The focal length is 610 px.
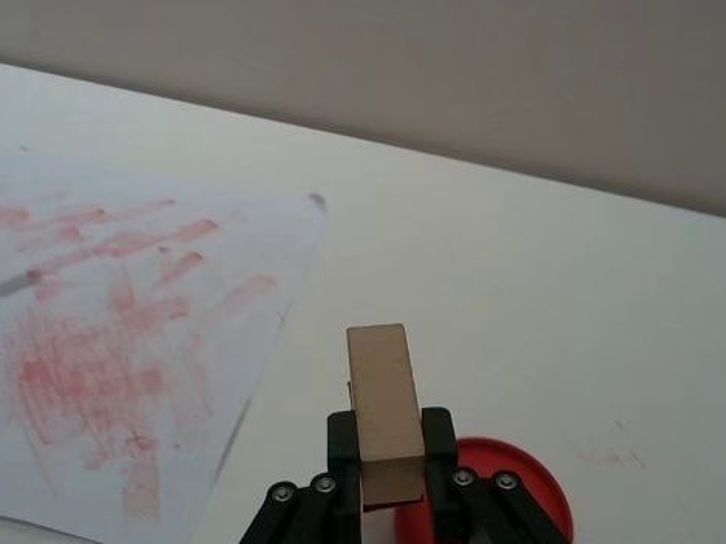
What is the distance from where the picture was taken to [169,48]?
414 millimetres

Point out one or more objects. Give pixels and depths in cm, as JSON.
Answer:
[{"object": "paper", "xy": [68, 334], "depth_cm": 27.8}, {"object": "stamp", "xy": [385, 393], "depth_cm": 16.9}]

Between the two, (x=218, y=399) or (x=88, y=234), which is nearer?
(x=218, y=399)

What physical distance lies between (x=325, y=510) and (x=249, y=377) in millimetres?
131

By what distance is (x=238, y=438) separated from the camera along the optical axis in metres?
0.246

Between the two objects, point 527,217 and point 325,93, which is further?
point 325,93

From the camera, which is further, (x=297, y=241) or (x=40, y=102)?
(x=40, y=102)

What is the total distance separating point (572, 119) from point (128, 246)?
252 mm

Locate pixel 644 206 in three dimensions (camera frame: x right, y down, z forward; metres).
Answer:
(0.154, -0.036, 0.327)

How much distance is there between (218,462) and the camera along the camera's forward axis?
0.239 metres

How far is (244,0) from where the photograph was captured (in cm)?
37.1

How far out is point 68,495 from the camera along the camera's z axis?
0.751ft

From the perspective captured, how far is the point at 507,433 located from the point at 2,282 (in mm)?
247

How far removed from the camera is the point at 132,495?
0.230m

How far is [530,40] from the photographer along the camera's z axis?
0.324m

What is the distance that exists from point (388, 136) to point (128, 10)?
192 mm

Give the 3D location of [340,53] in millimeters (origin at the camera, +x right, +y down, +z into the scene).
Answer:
(-14, -133, 371)

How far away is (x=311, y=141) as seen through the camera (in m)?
0.369
